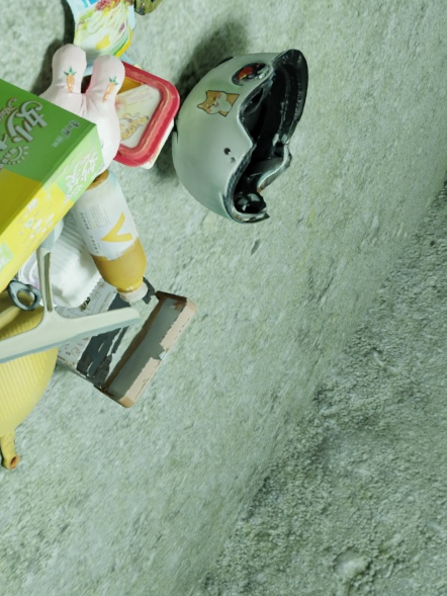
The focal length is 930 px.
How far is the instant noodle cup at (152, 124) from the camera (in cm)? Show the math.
Endpoints: (146, 71), (132, 167)
Physical size ≈ 12.4 cm
Size in pixels = √((146 - 132)² + (167 - 71)²) = 97 px
Distance = focal length · physical size / size in pixels = 930 · 12.4 / 97 = 118.9 cm
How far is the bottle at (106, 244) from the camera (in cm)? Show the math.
Endpoints: (92, 182), (139, 300)
Physical size ≈ 16.0 cm
Size in pixels = √((139 - 92)² + (300 - 182)²) = 127 px
Distance = focal length · physical size / size in pixels = 930 · 16.0 / 127 = 117.2 cm
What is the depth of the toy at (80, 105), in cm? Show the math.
Endpoints: (106, 55), (107, 166)
Physical size ≈ 12.9 cm
Size in pixels = √((107 - 106)² + (166 - 55)²) = 111 px
Distance = focal length · physical size / size in pixels = 930 · 12.9 / 111 = 108.1 cm
